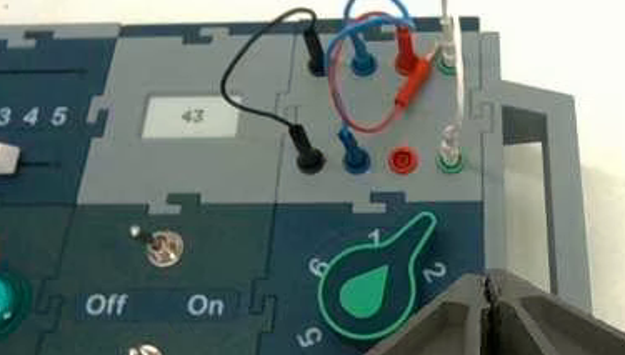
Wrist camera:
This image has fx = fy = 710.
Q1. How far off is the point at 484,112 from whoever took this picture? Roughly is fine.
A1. 14 inches.

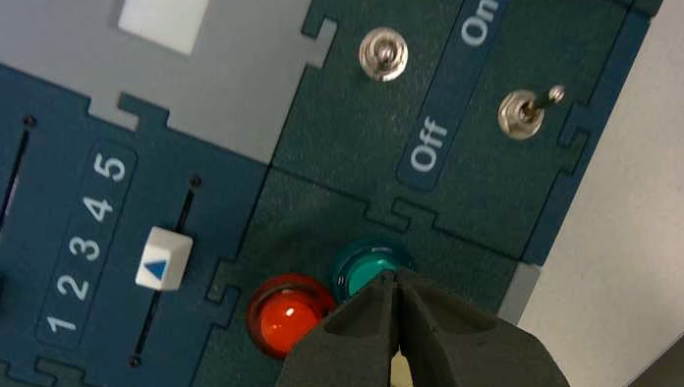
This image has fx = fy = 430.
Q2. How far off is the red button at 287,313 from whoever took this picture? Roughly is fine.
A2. 6 inches.

